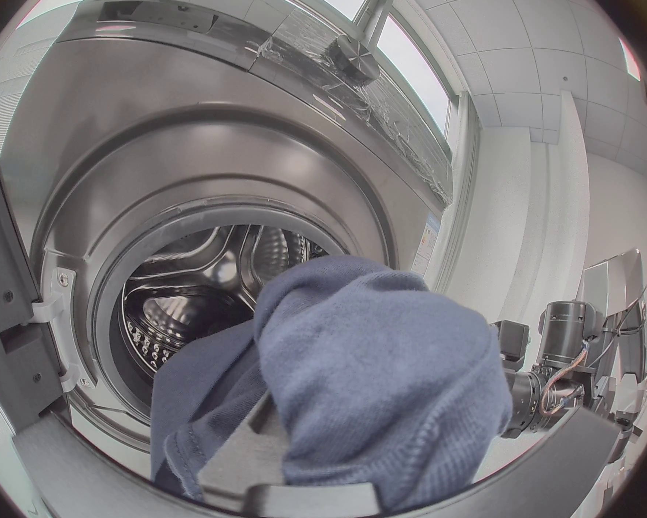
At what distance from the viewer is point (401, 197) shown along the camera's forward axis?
0.778ft

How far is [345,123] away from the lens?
0.159 meters

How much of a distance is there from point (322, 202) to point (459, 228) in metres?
2.212

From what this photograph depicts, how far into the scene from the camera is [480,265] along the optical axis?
184.7cm

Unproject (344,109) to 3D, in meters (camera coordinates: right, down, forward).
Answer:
(0.022, -0.142, 0.153)

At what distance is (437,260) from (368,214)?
1.727 m

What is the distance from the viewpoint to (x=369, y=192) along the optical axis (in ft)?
0.675

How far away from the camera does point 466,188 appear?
1.742 meters

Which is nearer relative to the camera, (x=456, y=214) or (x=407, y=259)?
(x=407, y=259)

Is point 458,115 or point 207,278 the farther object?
point 458,115

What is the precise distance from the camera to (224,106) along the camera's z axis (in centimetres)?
10.6

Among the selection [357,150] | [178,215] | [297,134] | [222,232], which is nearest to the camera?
[178,215]

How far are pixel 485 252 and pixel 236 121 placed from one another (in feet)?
8.468

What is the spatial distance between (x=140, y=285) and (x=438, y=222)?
635 millimetres

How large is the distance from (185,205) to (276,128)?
0.094m

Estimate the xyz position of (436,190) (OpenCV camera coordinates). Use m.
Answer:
(0.185, -0.112, 0.278)

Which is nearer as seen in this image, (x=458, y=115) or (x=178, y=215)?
(x=178, y=215)

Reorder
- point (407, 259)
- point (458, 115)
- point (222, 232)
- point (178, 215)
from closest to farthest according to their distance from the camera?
point (178, 215), point (407, 259), point (222, 232), point (458, 115)

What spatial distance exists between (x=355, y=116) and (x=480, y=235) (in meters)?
2.514

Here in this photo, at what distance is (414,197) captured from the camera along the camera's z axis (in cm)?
25.3

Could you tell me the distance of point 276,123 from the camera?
0.132 meters

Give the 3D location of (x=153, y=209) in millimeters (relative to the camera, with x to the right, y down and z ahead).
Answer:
(-121, -36, 103)

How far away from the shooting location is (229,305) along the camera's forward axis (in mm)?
435
